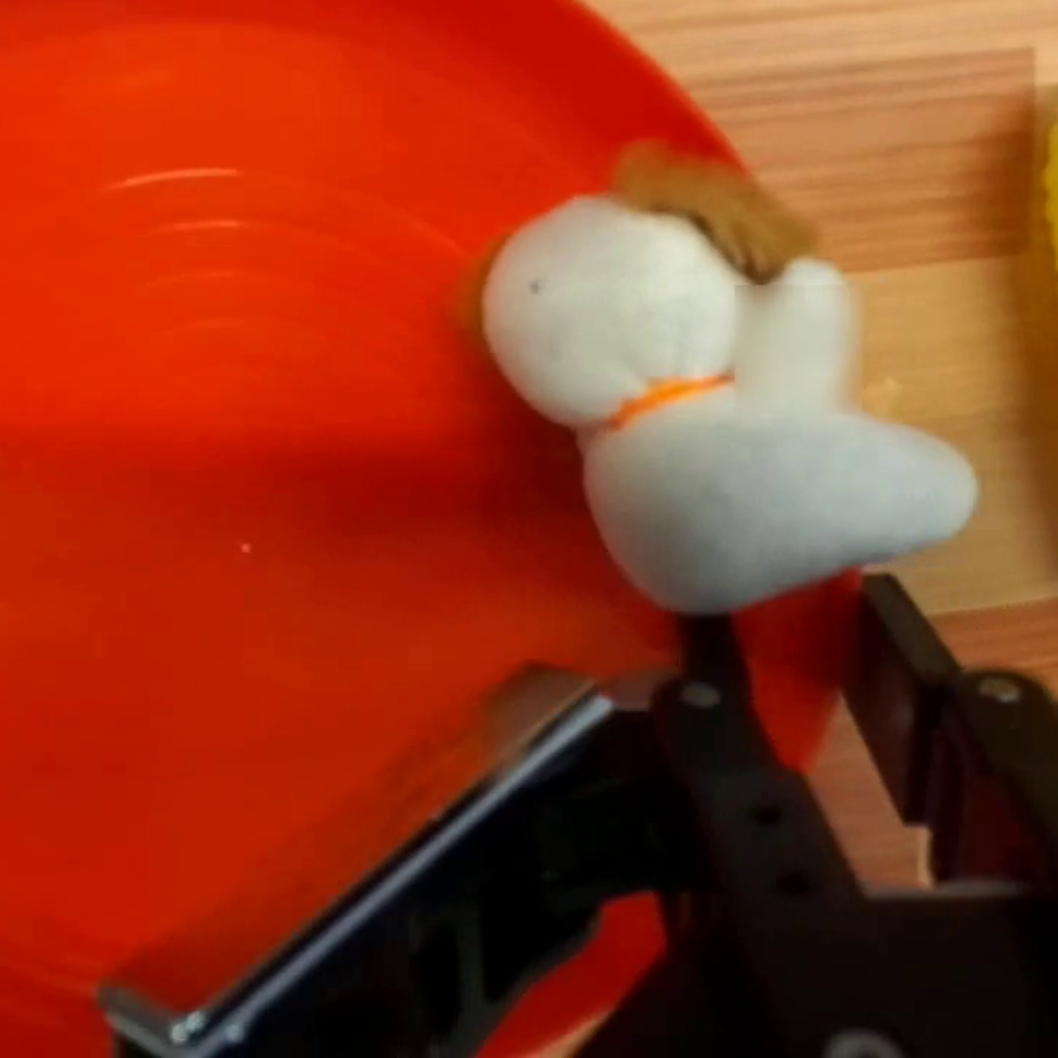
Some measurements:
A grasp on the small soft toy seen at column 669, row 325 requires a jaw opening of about 4.4 cm.
